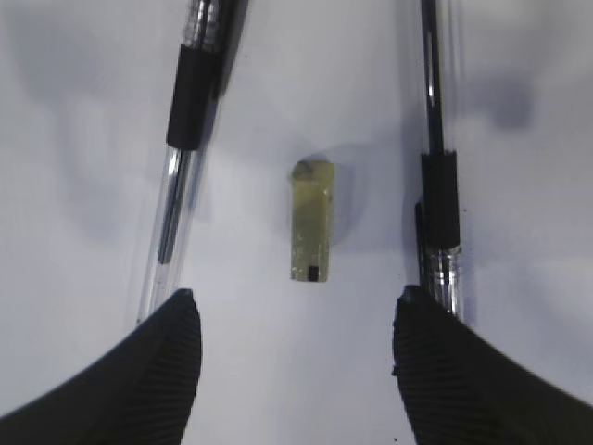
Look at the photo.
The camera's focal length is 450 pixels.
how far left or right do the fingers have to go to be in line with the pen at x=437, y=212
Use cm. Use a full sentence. The arm's lateral step to align the jaws with the pen at x=437, y=212 is 4.5 cm to the right.
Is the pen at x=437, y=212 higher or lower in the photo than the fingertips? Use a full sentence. In the photo, the pen at x=437, y=212 appears higher than the fingertips.
